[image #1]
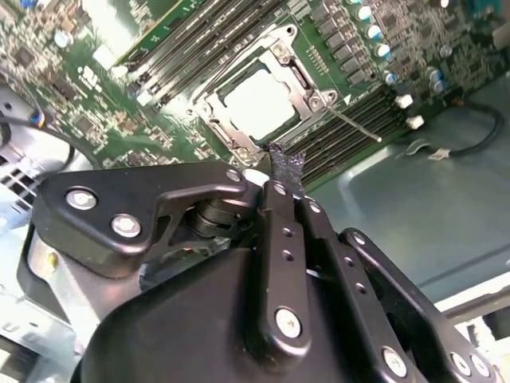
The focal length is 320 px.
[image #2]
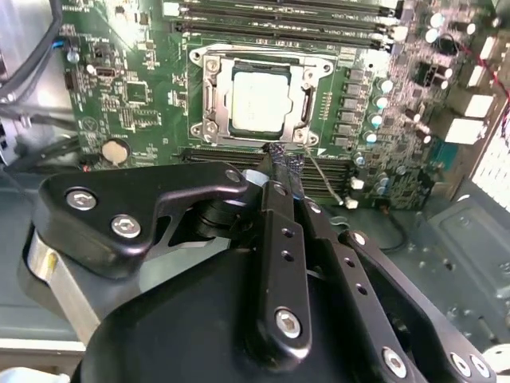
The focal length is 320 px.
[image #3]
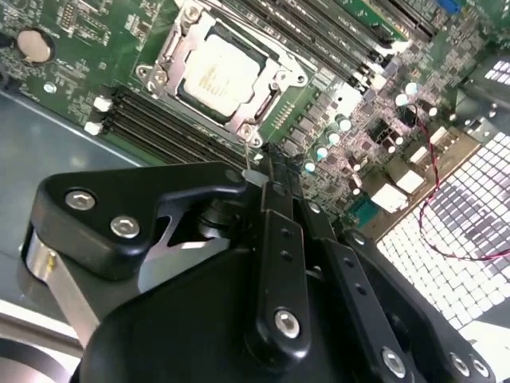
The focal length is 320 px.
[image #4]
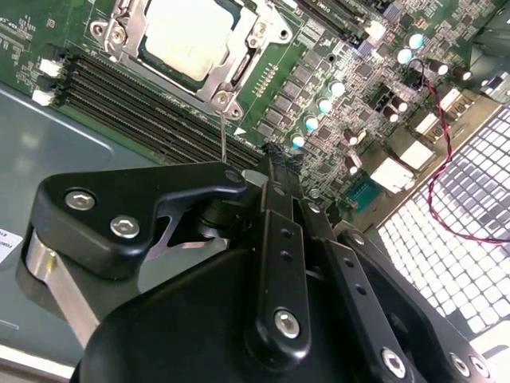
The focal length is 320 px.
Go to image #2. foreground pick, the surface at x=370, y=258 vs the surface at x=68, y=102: The surface at x=370, y=258.
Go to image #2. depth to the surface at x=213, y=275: 3 inches.
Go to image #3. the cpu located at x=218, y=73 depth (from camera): 8 inches.
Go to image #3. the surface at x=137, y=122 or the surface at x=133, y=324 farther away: The surface at x=137, y=122.
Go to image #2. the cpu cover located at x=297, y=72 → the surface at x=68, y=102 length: 7 inches.
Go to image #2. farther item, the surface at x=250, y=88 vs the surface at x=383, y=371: The surface at x=250, y=88.
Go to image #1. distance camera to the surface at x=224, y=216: 4 inches.
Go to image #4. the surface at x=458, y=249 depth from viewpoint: 6 inches.
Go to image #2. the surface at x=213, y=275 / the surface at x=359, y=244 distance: 2 inches.
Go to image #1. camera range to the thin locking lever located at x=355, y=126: 10 inches.
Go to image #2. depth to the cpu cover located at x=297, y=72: 9 inches.
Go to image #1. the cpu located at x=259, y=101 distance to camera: 9 inches.
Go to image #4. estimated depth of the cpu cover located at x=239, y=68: 7 inches.
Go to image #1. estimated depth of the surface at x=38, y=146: 11 inches.
